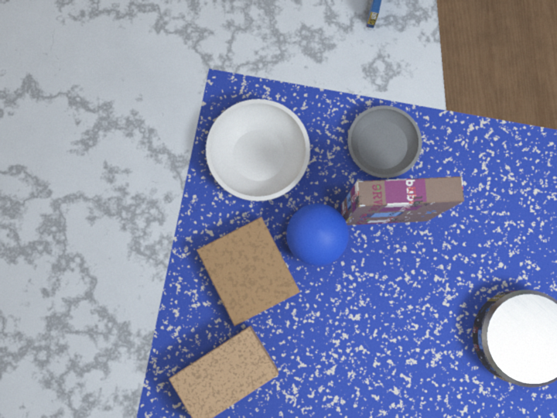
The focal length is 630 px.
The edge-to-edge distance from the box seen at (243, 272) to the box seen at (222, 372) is 6 millimeters.
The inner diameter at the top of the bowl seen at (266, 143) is 89 millimeters.
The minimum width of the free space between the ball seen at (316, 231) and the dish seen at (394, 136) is 50 millimeters.
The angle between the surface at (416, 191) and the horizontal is 0 deg.
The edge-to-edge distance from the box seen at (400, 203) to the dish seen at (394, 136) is 22 millimeters.
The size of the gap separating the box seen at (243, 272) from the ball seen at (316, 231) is 10 millimeters.
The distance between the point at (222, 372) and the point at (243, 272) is 90 millimeters.
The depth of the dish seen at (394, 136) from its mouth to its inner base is 12 millimeters.
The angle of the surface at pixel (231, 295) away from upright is 90 deg.
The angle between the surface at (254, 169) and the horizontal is 0 deg.
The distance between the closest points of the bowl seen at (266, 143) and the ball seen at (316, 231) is 20 millimeters.
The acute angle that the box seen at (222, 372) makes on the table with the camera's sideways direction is 33 deg.
